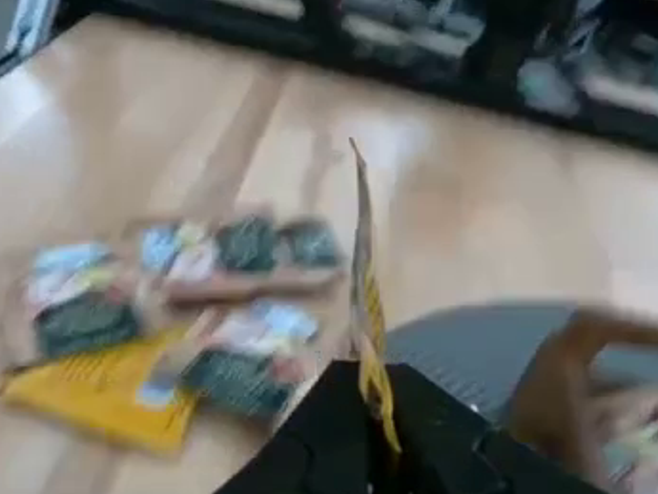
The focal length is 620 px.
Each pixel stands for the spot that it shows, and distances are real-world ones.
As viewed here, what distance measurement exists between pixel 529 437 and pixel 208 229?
180 mm

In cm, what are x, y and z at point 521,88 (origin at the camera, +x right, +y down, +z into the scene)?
(16.9, -13.9, 55.5)

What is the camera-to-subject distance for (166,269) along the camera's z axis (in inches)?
11.36

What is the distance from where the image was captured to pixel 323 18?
0.530 metres

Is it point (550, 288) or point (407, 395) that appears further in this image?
point (550, 288)

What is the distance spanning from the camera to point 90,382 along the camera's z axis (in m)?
0.234

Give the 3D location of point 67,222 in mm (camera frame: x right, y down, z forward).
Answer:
(-135, -13, 312)

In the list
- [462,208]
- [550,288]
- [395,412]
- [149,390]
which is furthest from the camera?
[462,208]

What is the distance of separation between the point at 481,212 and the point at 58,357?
11.00 inches

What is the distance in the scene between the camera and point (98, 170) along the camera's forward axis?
0.355 meters

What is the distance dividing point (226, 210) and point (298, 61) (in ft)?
0.812

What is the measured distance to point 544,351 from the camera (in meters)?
0.249

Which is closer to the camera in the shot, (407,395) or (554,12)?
(407,395)

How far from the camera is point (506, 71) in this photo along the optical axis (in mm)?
548

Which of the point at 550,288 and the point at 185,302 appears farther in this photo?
the point at 550,288

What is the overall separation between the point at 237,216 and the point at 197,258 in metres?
0.059

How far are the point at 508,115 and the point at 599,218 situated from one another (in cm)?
15.0

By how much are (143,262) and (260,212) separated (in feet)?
0.278

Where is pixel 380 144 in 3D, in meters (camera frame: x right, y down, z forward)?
(0.037, -0.076, 0.463)

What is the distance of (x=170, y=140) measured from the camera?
1.306 feet

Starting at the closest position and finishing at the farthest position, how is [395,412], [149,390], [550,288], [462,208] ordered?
[395,412]
[149,390]
[550,288]
[462,208]

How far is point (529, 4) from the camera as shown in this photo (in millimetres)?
510

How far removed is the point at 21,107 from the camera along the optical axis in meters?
0.390
